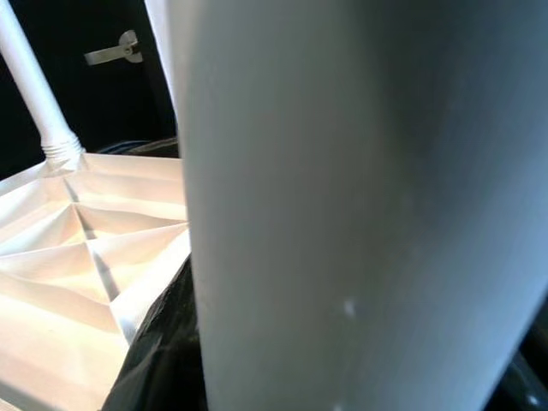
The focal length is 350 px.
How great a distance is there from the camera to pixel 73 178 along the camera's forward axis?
15.88 inches

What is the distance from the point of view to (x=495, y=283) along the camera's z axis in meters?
0.061

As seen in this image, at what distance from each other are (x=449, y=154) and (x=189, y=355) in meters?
0.055

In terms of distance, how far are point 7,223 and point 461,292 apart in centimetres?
39.4

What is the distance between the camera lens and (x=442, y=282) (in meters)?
0.057

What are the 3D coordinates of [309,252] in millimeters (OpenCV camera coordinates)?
(6, 8, 58)

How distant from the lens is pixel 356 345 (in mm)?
61

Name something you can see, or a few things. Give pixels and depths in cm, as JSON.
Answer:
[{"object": "white tube leg", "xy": [343, 206], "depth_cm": 5.4}]

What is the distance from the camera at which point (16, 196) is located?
383 mm

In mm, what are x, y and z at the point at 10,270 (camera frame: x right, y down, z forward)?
(-190, 49, 247)

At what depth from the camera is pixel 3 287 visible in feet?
0.773

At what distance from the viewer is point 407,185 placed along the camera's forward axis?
51 mm

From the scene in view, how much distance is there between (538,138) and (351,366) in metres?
0.048

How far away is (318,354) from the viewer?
0.204 ft

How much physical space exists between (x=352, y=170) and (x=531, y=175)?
28 millimetres
